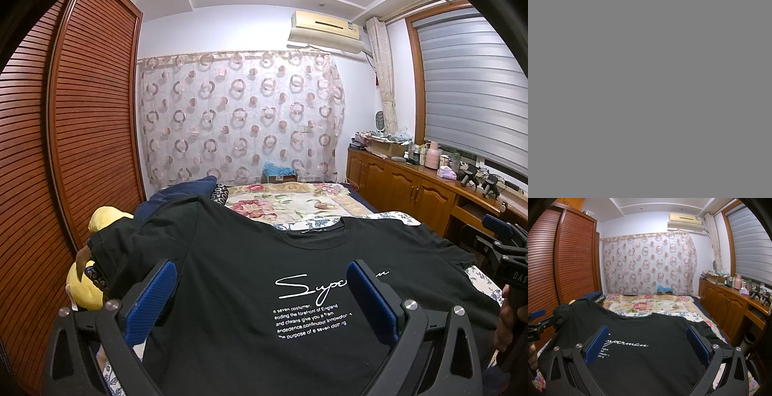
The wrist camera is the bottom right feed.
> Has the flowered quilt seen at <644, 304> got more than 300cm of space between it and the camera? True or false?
False
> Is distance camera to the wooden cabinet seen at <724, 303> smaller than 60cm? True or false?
False
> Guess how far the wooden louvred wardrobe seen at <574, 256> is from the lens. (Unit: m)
About 0.764m
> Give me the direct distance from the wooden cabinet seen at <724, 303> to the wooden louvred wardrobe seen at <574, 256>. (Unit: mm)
About 2130mm
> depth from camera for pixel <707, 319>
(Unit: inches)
About 32.0in
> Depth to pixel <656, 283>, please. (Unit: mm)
About 2148mm
